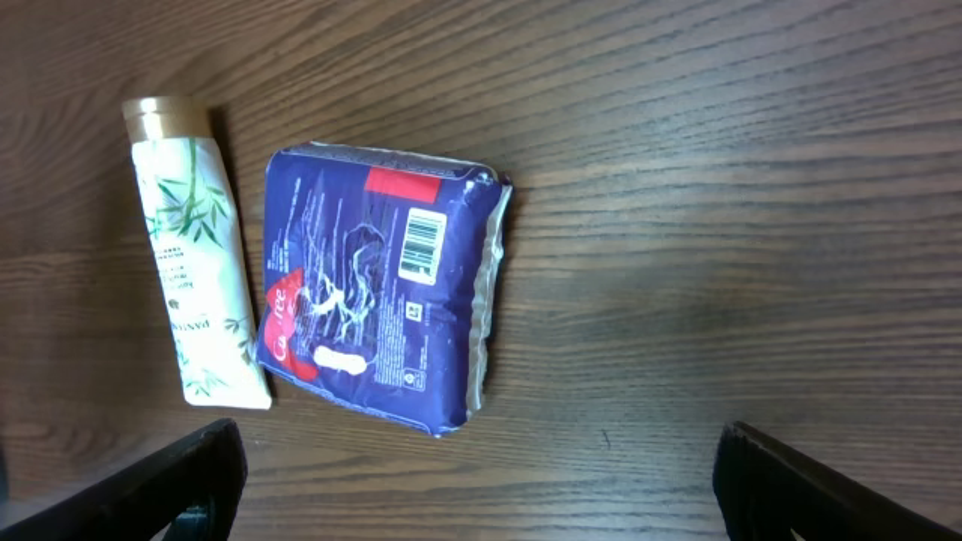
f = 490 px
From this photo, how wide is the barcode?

Close to 1.9 cm.

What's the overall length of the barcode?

Around 3.3 cm, longest side.

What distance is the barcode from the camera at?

It's 22.4 cm away.

